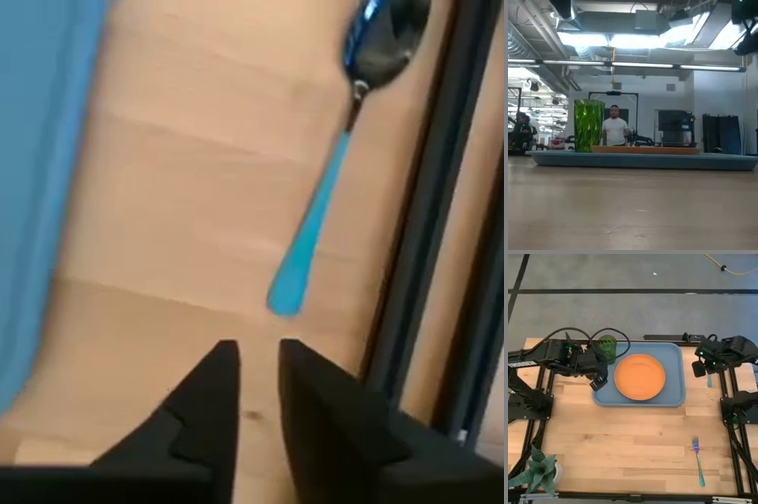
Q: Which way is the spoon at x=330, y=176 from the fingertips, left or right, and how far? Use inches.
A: right 2.2
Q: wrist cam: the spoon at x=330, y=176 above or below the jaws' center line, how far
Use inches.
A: up 0.3
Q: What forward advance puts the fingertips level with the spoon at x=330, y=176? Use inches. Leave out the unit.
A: 7.8
